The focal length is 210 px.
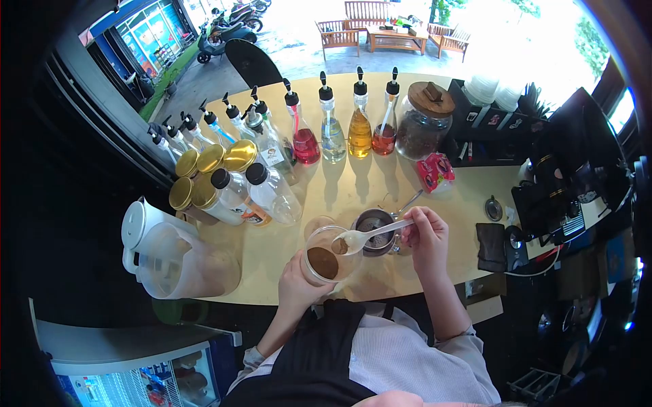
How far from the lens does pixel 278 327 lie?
0.38 m

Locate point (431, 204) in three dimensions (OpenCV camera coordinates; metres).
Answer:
(0.286, -0.016, 0.542)

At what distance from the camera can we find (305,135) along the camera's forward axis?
1.705 ft

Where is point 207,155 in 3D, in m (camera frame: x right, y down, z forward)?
(-0.324, -0.145, 0.472)

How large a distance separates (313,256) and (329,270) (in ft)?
0.18

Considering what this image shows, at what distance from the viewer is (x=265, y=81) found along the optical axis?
2.952 feet

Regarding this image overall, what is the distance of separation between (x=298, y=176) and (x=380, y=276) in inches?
14.32

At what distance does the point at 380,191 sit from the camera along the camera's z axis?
570mm

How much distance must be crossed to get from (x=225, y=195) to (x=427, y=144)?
0.55 m

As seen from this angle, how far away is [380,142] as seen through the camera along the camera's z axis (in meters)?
0.56

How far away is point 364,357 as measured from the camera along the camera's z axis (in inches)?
9.36

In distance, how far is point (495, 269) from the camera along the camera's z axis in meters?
0.46

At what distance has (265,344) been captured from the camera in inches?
14.46

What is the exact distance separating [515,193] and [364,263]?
591 mm

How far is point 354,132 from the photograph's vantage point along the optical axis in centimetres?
52.3

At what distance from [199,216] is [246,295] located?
0.29 metres

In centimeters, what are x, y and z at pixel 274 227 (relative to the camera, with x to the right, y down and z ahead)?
(-15.4, 4.7, 56.4)
